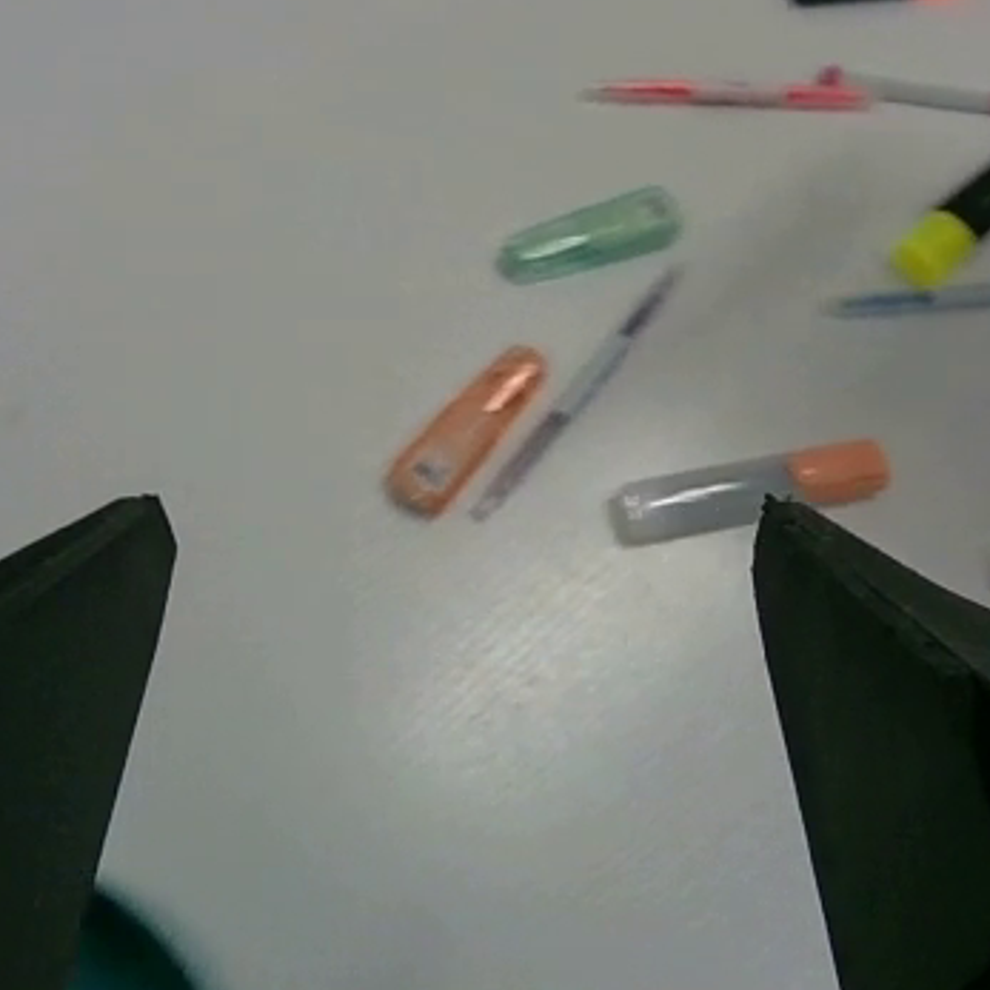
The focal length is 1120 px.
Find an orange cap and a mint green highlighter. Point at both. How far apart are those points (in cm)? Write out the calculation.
Orange cap: at (848, 472), depth ~ 46.5 cm
Mint green highlighter: at (634, 223), depth ~ 50.6 cm
Gap in the image plane ~ 13.8 cm
Depth gap = 50.6 - 46.5 = 4.1 cm
Straight-line distance = sqrt(gap in the image plane**2 + depth gap**2) = sqrt(13.8**2 + 4.1**2) = 14.4 cm
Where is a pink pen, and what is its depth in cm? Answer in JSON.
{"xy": [634, 89], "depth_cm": 55.5}
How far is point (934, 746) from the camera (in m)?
0.09
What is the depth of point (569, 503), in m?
0.46
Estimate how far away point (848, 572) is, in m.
0.11
